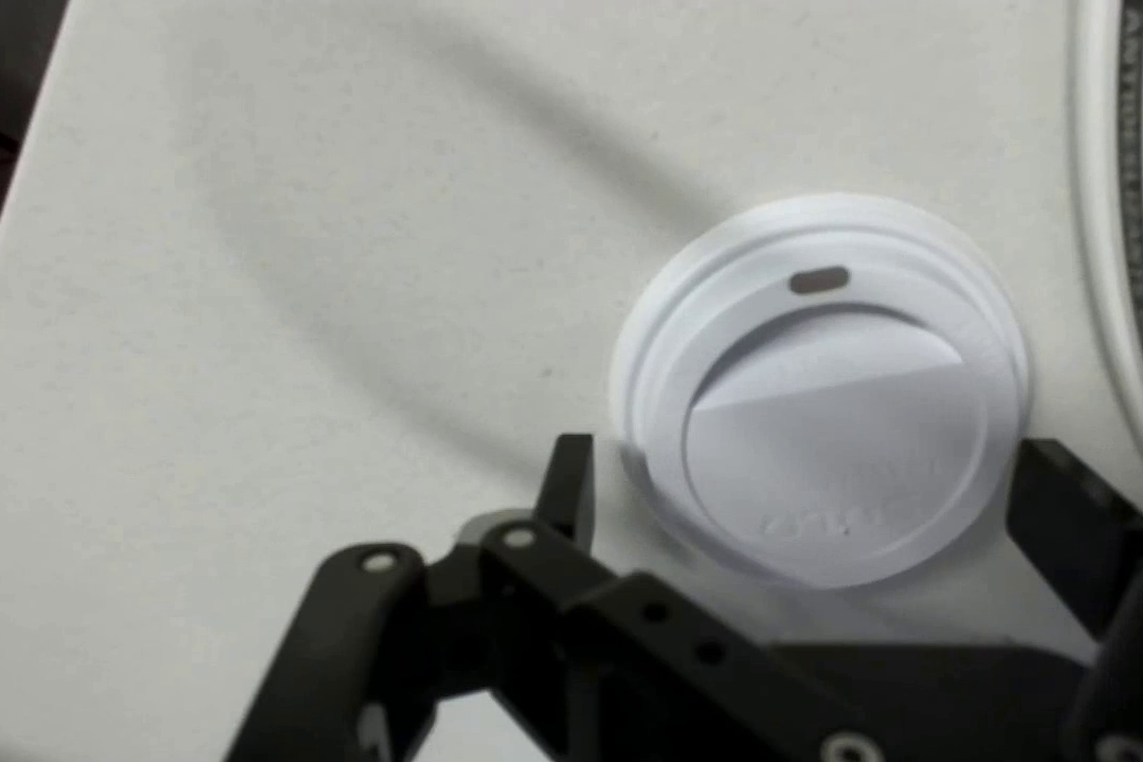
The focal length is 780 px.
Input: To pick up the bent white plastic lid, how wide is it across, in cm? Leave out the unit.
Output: 8.6
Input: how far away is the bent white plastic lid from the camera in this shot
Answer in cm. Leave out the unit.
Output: 15.8
